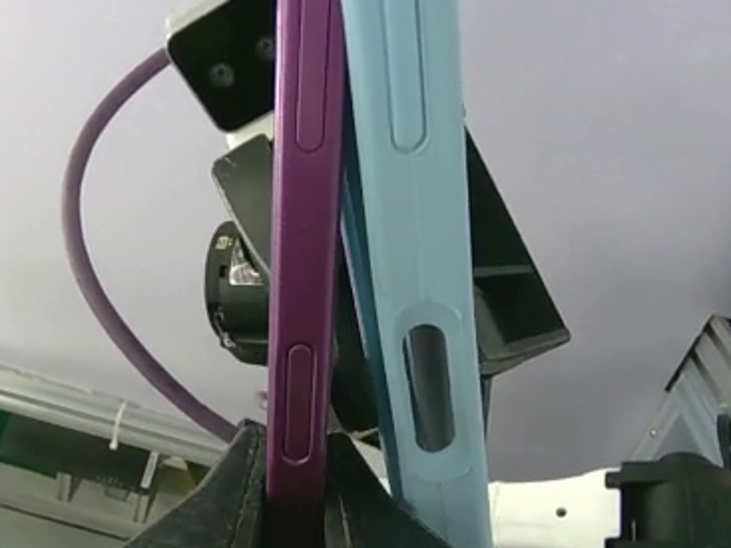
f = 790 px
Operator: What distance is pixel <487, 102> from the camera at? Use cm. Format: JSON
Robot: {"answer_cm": 69.2}
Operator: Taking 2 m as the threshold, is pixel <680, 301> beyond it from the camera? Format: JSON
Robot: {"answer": false}
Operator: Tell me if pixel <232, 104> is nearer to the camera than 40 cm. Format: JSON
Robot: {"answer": true}
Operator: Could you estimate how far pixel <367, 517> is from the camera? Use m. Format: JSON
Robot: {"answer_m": 0.095}
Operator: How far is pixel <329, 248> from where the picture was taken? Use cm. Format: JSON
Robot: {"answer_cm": 10.6}
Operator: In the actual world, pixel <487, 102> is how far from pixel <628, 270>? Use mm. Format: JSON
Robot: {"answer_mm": 211}
